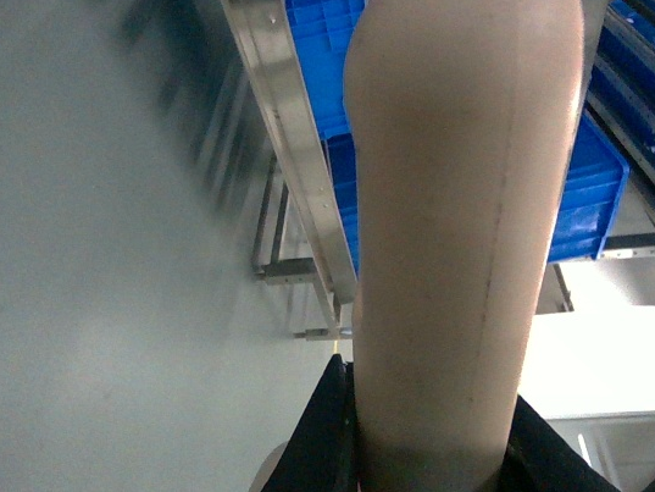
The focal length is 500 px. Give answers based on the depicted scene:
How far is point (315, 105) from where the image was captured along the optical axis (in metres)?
1.041

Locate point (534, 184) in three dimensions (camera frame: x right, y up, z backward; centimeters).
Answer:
(2.5, 0.7, -5.9)

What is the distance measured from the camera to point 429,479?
0.232 ft

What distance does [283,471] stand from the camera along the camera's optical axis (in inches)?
2.56

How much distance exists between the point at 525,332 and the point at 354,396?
0.029 metres

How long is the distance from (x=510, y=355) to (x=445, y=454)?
0.017 metres

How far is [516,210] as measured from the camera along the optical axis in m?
0.059

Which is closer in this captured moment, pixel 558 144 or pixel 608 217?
pixel 558 144

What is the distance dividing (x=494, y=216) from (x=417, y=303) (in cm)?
1.4

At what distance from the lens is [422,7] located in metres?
0.056

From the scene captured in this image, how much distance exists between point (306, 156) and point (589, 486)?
1.030m

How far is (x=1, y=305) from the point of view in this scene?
754 millimetres

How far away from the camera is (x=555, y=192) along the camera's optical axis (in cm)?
6.1

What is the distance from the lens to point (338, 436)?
0.229 ft

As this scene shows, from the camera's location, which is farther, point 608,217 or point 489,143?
point 608,217

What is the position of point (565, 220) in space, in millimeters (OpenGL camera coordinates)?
(592, 64, -1200)

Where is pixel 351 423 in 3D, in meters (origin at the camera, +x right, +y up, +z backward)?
(0.004, -0.028, -0.078)

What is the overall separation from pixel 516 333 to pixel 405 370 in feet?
0.051

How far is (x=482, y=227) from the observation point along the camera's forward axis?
5.9 cm

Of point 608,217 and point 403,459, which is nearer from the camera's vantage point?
point 403,459
